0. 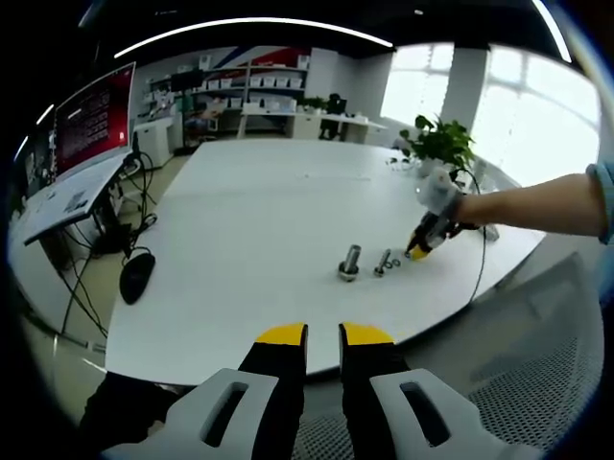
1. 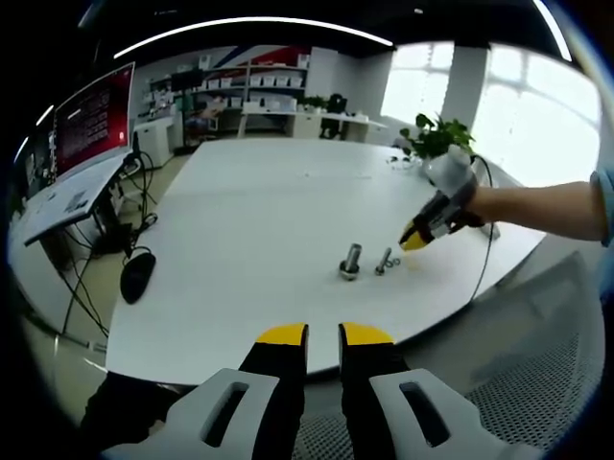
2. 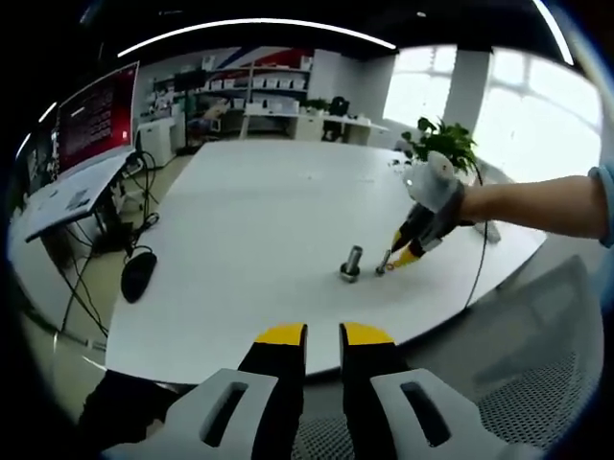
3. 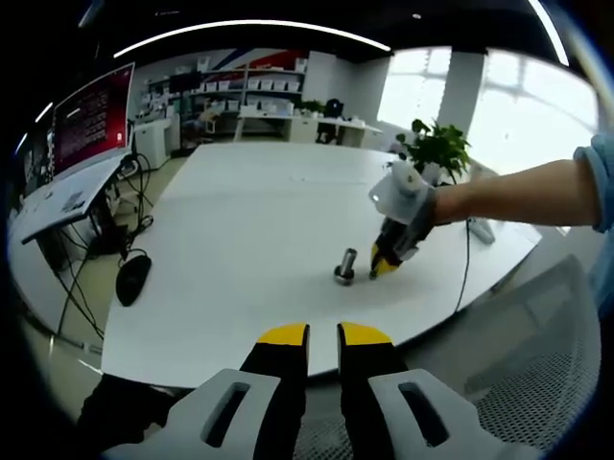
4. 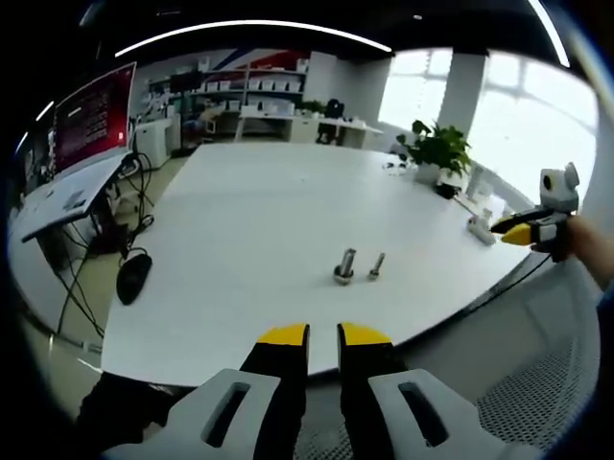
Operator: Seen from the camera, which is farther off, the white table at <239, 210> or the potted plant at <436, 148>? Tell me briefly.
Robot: The potted plant sits farther back.
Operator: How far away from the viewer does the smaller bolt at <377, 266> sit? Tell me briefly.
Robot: Maybe 37.3 centimeters.
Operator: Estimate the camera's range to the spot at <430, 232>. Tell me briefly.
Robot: Somewhere near 55.8 centimeters.
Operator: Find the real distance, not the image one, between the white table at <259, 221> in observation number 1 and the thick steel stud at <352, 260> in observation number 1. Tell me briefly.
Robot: They're about 23.8 centimeters apart.
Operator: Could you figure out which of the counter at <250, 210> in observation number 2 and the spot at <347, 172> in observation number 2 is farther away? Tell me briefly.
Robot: It's the spot at <347, 172> in observation number 2.
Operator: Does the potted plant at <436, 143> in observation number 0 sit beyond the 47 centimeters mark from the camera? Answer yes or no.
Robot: Yes.
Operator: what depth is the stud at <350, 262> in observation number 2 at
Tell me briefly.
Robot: Maybe 33.8 centimeters.
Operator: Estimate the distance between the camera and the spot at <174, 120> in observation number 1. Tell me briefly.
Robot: Around 250.6 centimeters.
